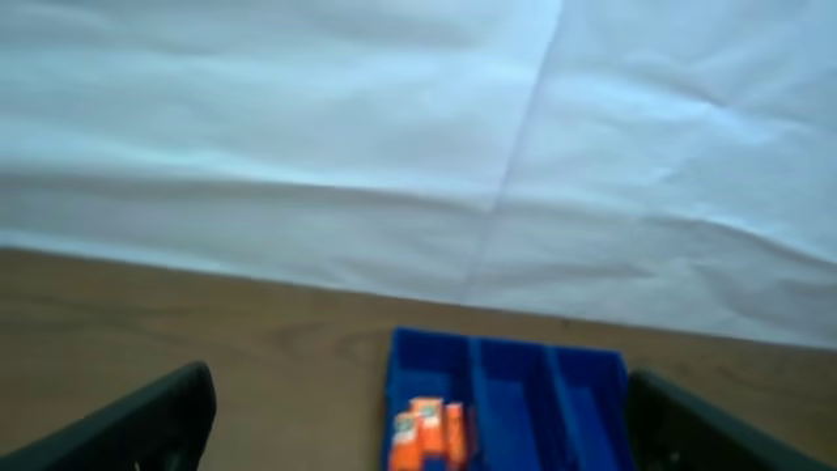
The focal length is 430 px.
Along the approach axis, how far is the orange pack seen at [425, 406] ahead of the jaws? About 285 millimetres.
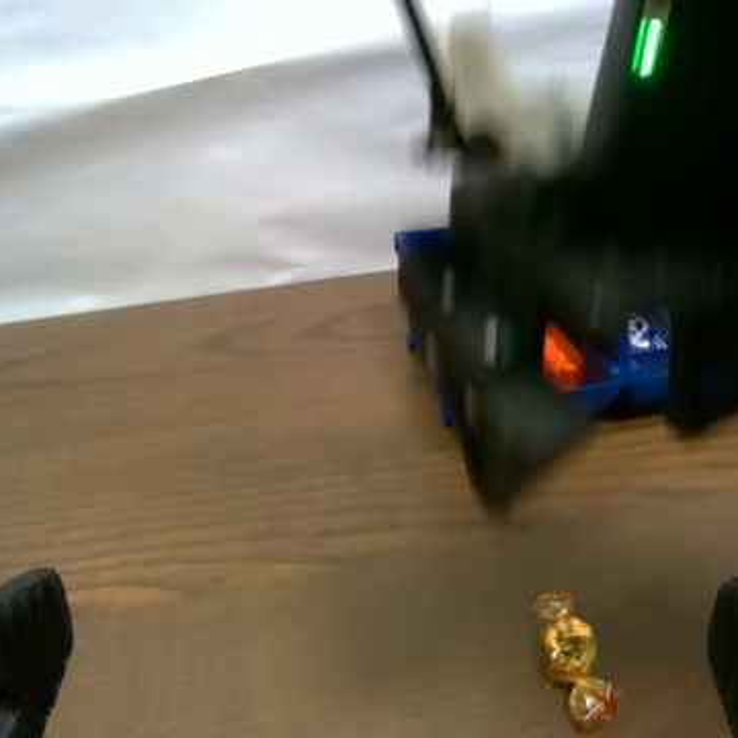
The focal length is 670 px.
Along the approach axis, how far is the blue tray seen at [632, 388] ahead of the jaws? About 274 millimetres.
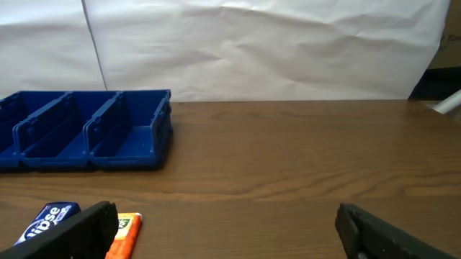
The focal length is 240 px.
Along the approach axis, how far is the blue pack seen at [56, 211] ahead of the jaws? About 119 millimetres.
